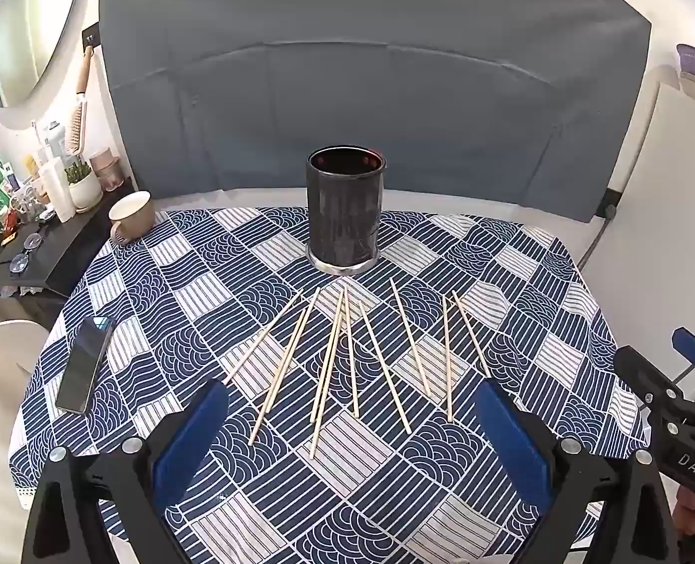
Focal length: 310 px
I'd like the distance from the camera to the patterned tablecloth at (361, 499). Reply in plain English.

It's roughly 0.245 m from the lens.

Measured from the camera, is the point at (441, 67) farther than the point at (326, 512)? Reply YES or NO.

YES

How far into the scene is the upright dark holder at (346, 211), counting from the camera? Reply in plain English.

I'd estimate 0.387 m.

